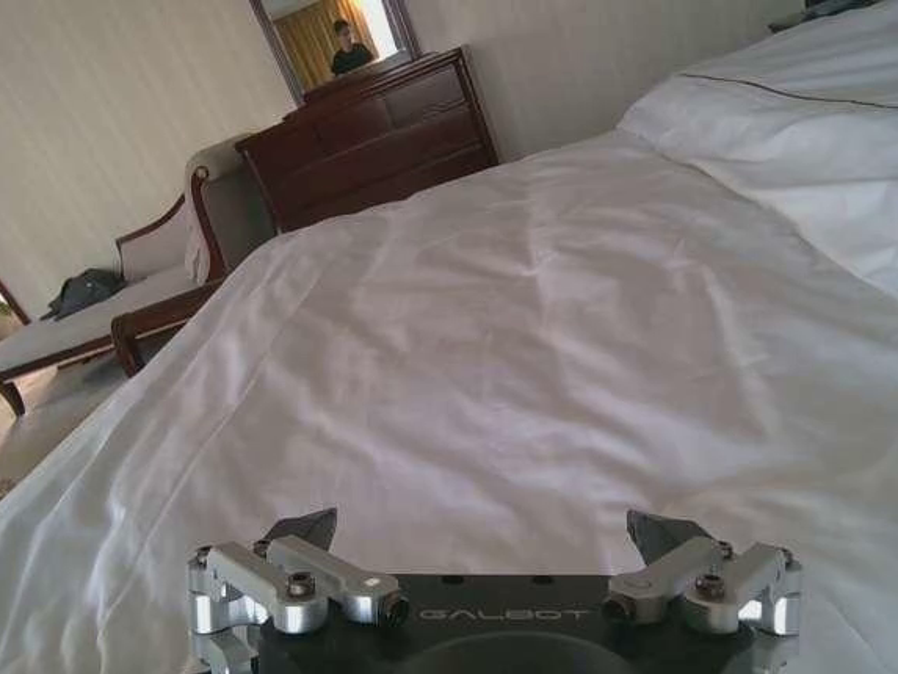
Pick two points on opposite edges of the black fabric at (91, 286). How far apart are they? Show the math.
Real size ≈ 43.9 cm
Edge pixels: (49, 308), (116, 274)
Size in the image = √((116 − 49)² + (308 − 274)²) = 75 px
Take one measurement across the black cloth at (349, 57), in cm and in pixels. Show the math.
Real size ≈ 20.1 cm
Edge pixels: (331, 66), (367, 50)
Size in the image = √((367 − 331)² + (66 − 50)²) = 39 px
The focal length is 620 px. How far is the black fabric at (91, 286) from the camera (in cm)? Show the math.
Distance = focal length × real size ÷ size in the image = 620 × 43.9 ÷ 75 = 362.9 cm
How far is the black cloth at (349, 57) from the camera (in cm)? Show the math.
Distance = focal length × real size ÷ size in the image = 620 × 20.1 ÷ 39 = 319.5 cm
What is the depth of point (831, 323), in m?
0.480
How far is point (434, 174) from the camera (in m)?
2.915
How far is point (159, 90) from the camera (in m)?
3.262
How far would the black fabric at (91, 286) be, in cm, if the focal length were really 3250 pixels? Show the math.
Distance = focal length × real size ÷ size in the image = 3250 × 43.9 ÷ 75 = 1902.3 cm
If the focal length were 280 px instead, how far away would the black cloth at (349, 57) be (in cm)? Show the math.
Distance = focal length × real size ÷ size in the image = 280 × 20.1 ÷ 39 = 144.3 cm
